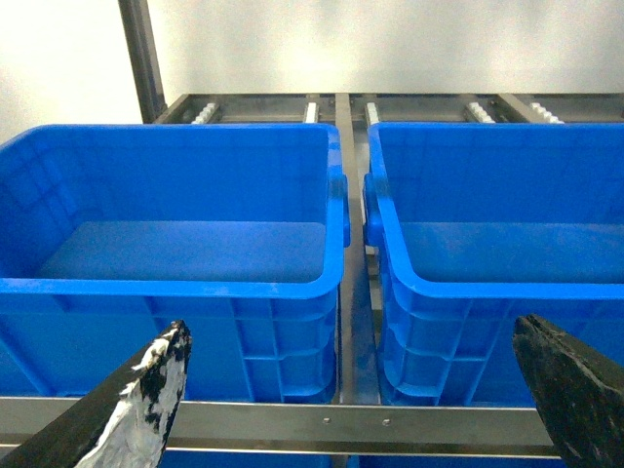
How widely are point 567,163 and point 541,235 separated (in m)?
0.108

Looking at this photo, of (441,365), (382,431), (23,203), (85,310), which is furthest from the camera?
(23,203)

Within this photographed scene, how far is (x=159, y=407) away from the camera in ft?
0.273

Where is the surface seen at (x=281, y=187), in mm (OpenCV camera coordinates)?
(-57, -75, 569)

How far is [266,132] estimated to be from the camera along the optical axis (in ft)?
1.709

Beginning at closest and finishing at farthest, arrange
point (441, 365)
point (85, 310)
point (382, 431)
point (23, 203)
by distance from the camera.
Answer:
point (85, 310) < point (441, 365) < point (382, 431) < point (23, 203)

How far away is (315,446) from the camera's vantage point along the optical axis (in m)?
0.398

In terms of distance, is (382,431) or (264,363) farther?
(382,431)

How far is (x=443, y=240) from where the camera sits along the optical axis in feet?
1.885

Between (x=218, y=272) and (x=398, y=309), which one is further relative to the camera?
(x=218, y=272)

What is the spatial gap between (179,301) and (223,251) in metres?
0.286

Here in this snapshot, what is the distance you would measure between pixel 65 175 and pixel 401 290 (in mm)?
530

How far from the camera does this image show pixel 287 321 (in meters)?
0.291

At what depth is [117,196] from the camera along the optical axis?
59.1 centimetres

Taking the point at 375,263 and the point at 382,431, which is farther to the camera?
the point at 375,263

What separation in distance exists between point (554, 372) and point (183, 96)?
3.799 ft

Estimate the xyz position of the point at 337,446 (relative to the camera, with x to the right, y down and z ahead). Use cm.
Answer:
(1.7, 21.2, 39.9)

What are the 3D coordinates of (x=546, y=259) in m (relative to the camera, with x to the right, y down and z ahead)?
(0.315, 0.028, 0.546)

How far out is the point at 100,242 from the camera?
579mm

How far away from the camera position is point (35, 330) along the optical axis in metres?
0.309

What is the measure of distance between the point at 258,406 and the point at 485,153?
0.427m

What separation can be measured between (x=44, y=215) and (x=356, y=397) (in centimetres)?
49.2

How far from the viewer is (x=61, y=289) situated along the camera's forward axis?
10.86 inches
